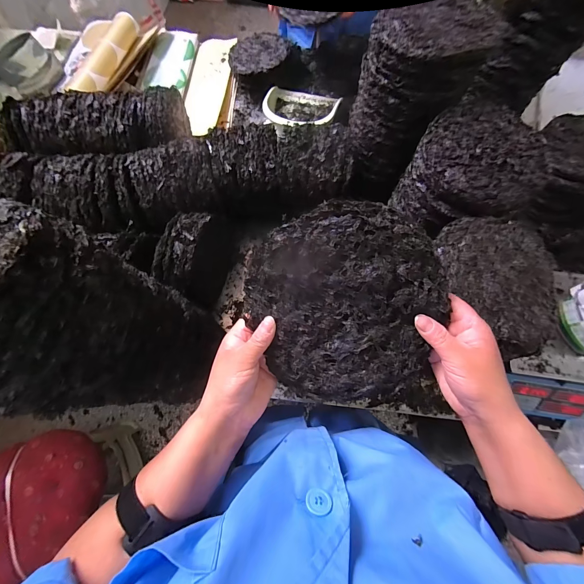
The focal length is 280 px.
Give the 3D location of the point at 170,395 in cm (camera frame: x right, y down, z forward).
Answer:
(-21.0, 18.0, 49.3)

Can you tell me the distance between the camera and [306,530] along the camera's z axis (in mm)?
200

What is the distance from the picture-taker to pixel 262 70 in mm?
857

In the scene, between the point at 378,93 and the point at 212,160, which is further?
the point at 212,160

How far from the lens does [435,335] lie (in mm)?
270

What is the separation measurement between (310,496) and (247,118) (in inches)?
39.25

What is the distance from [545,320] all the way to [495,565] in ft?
1.129

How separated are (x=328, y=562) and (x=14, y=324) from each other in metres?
0.280

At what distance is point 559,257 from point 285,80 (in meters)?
0.920

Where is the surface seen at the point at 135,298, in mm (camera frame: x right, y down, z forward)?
(-192, 8, 349)

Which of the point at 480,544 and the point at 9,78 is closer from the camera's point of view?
the point at 480,544

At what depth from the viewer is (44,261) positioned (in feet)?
0.795

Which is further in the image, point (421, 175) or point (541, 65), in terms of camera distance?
point (541, 65)

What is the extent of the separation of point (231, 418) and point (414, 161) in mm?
507

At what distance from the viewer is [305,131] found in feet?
2.037

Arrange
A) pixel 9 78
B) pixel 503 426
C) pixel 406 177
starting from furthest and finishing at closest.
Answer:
pixel 9 78 > pixel 406 177 > pixel 503 426

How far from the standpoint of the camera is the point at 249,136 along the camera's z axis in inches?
24.85

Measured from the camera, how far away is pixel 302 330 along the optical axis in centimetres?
28.6

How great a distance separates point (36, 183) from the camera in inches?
23.75

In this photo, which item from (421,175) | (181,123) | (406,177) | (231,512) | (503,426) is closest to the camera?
(231,512)

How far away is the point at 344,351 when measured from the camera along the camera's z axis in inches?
11.09

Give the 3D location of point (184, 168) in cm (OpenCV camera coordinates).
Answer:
(-23.3, -26.9, 61.7)

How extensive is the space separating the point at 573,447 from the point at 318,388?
619mm
